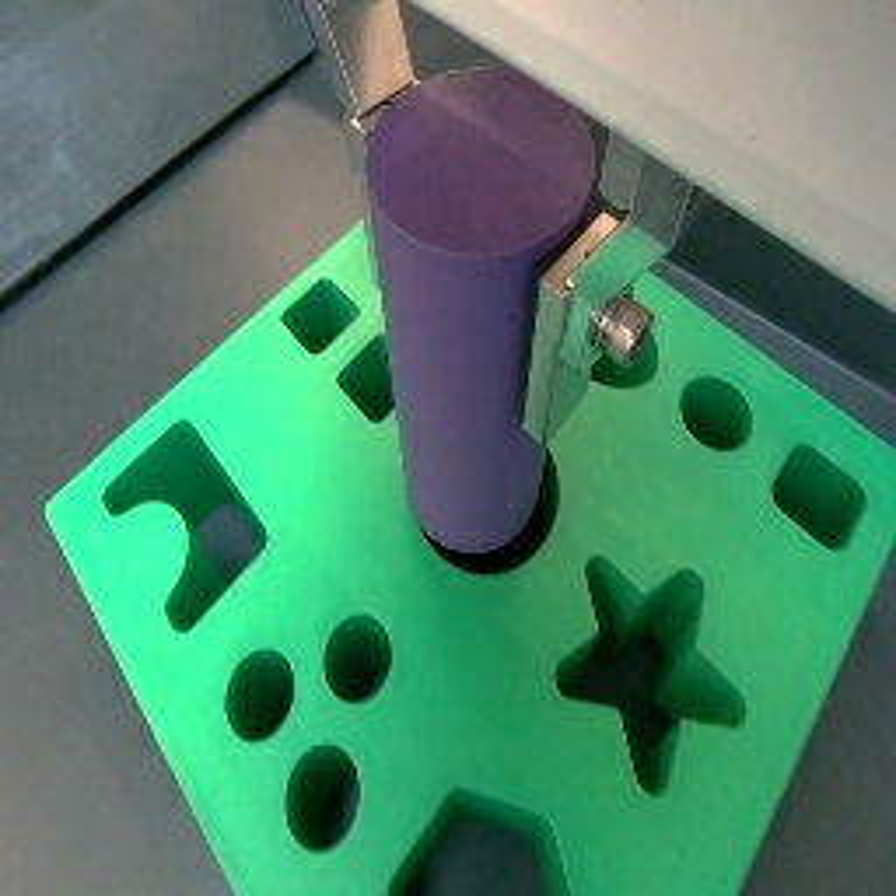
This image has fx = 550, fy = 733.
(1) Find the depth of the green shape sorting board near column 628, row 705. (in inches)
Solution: 8.1 inches
